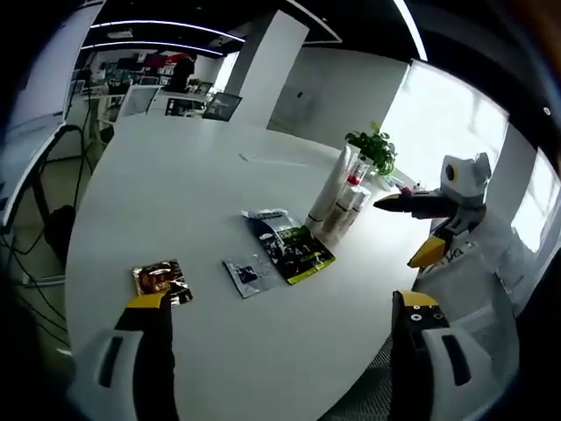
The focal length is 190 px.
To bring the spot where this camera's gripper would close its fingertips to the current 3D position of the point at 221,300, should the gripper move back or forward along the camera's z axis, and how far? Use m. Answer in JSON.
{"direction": "forward", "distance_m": 0.065}

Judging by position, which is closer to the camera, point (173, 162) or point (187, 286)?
point (187, 286)

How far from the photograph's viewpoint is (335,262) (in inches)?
12.56

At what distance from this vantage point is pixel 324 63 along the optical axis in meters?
2.618

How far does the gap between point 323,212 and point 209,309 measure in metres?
0.250

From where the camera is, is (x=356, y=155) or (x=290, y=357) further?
(x=356, y=155)

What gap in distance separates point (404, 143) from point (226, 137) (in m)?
2.477

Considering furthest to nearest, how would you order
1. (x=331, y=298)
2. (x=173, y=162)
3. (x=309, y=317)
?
(x=173, y=162) > (x=331, y=298) > (x=309, y=317)

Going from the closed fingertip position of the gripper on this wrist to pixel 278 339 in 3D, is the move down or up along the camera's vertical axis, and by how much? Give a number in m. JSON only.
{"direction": "down", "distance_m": 0.095}

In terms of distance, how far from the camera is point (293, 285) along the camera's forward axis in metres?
0.247

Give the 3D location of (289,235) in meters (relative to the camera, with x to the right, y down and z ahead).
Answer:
(0.010, 0.044, 0.329)

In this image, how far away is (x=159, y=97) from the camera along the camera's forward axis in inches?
57.28

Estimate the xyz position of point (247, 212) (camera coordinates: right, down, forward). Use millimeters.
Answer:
(-68, 4, 341)

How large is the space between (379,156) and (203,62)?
6176mm

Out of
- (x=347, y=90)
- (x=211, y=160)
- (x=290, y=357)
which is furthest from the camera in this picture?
(x=347, y=90)

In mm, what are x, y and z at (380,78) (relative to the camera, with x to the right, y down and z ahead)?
(1510, -2057, 2035)

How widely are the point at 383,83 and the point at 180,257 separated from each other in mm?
3183

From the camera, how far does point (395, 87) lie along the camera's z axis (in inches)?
75.53

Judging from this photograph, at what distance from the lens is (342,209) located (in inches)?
12.64

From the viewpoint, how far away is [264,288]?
0.225 meters

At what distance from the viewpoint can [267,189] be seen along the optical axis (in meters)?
0.455

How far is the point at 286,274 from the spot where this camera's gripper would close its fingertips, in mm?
136

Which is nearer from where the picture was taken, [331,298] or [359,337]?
[359,337]

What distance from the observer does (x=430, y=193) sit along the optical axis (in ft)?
0.755

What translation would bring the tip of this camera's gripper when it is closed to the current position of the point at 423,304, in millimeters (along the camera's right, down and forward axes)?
(85, 5, -50)

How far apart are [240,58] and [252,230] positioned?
3409 mm

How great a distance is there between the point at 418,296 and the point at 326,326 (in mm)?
155
